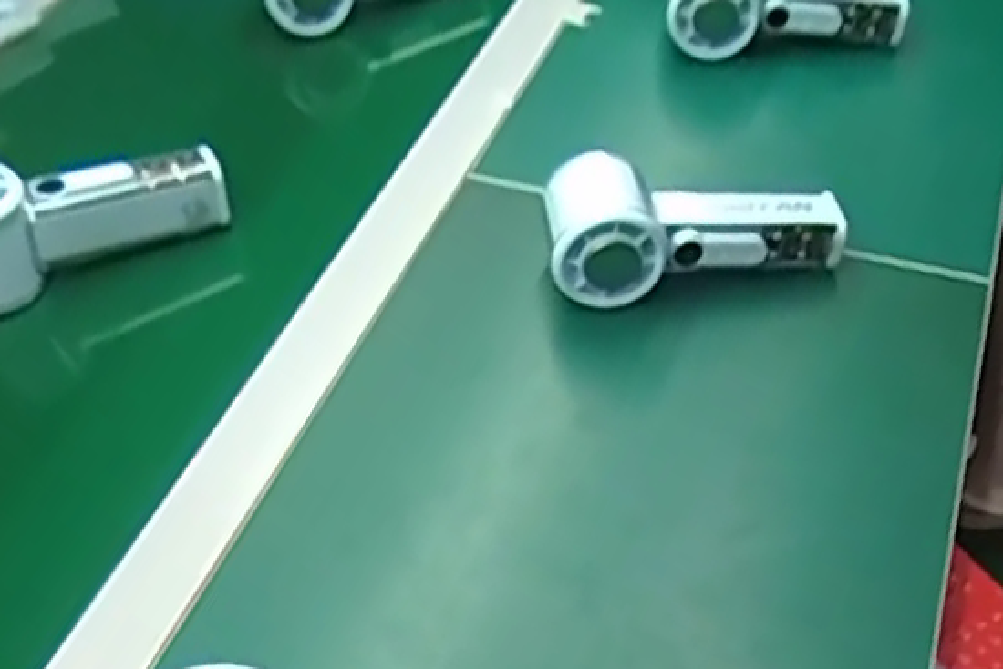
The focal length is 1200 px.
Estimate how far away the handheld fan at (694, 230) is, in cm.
60.2
